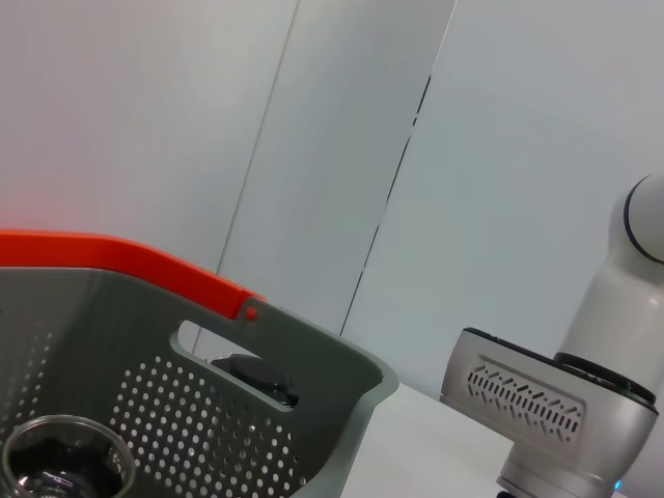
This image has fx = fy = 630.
Input: How far is pixel 295,164 to pixel 339,88?
[1] 2.7 cm [2] 10.4 cm [3] 5.3 cm [4] 20.4 cm
Output: [2]
Input: Pick the nearer of pixel 299,127 and pixel 514,143.
[1] pixel 299,127 [2] pixel 514,143
Output: [1]
Input: Identify the one closer to the camera: pixel 71,106 or pixel 295,164.
[1] pixel 295,164 [2] pixel 71,106
Output: [2]
Input: From the camera, how far is pixel 339,88?
[1] 113.4 cm [2] 72.0 cm
Output: [2]
Input: does pixel 657,155 exceed 200 cm in distance from the camera
[1] Yes [2] No
Output: [2]
Input: I want to know how far pixel 426,228 is from the camera.
[1] 91.8 cm [2] 187.5 cm [3] 382.8 cm
Output: [1]
Input: What distance is there between pixel 657,155 and pixel 71,106?
[1] 67.8 cm [2] 23.1 cm [3] 116.2 cm [4] 39.5 cm
Output: [1]
